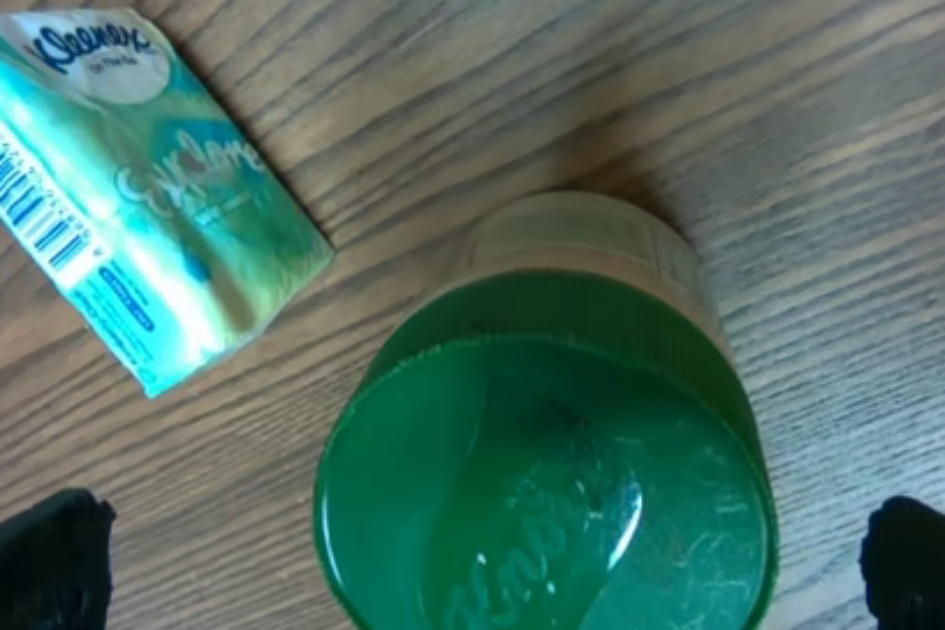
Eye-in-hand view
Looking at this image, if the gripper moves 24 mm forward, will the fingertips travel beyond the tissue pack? no
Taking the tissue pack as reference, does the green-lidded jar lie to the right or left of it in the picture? right
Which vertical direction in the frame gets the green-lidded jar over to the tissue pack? up
